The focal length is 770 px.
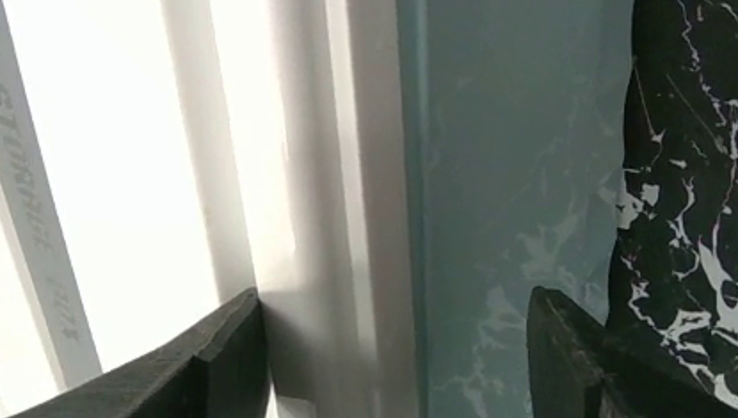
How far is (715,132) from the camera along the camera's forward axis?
0.229 m

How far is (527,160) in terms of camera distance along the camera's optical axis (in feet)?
0.557

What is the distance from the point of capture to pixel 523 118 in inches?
6.46

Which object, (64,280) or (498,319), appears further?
(64,280)

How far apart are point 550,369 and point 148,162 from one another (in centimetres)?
8.2

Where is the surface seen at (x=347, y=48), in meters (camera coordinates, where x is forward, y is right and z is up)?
(0.112, -0.003, 0.023)

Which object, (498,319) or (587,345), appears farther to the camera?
(498,319)

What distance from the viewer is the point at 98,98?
152 mm

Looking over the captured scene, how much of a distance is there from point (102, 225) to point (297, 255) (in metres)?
0.063

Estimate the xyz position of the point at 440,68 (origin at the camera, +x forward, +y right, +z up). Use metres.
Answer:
(0.131, 0.012, 0.024)

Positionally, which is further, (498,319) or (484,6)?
(498,319)

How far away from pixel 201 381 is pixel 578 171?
0.129 m

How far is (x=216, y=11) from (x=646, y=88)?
0.164 meters

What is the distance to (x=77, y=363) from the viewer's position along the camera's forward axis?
222mm

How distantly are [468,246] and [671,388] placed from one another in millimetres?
69

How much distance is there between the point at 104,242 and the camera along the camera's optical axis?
0.174 metres

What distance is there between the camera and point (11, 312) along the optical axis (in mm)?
237

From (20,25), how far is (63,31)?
18 mm

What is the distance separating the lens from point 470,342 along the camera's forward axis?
0.539 ft

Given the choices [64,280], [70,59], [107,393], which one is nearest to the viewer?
[107,393]

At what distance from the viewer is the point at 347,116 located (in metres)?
0.117

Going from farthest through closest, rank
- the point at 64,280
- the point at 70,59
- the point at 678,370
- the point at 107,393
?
the point at 678,370 → the point at 64,280 → the point at 70,59 → the point at 107,393

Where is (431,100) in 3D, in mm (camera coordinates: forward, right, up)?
(131, 11, 18)
